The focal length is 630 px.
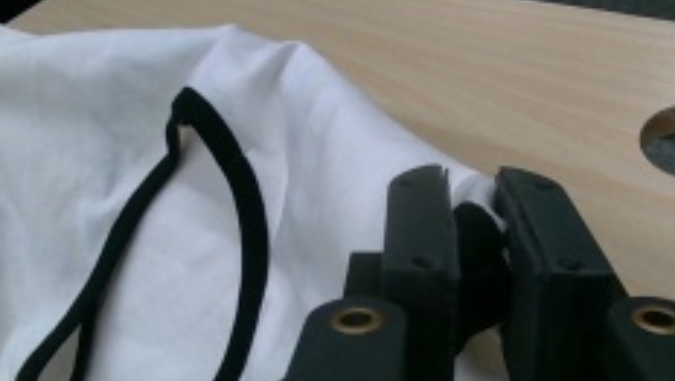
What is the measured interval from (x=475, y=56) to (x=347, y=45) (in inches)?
3.38

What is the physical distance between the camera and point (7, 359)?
25.1cm

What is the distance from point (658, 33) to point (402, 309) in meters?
0.310

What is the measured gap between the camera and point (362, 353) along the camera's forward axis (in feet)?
0.211

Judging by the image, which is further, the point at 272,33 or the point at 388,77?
the point at 272,33

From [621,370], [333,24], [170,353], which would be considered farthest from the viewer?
[333,24]

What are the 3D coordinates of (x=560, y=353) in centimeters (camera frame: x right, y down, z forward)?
(2.7, 2.0, 7.5)

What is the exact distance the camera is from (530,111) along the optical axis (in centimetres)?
30.7

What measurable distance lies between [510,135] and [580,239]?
0.228 meters

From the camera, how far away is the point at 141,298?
0.244 metres

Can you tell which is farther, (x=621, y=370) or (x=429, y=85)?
(x=429, y=85)

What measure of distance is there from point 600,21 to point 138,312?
279 mm

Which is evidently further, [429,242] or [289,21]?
[289,21]

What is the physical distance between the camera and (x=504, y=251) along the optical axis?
9.2cm

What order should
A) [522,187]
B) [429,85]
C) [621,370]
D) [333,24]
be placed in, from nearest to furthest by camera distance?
[621,370] → [522,187] → [429,85] → [333,24]

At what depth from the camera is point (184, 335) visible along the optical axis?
23.1 cm

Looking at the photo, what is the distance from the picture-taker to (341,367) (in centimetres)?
6.2

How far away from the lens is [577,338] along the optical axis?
75mm

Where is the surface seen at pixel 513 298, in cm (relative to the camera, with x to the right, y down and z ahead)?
(2.5, 1.5, 8.7)

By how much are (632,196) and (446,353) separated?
0.694 ft

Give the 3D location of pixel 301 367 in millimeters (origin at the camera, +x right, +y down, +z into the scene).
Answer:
(-3, 17, 63)

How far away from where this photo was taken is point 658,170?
25.9 cm

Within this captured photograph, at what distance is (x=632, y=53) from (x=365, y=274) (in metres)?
0.287
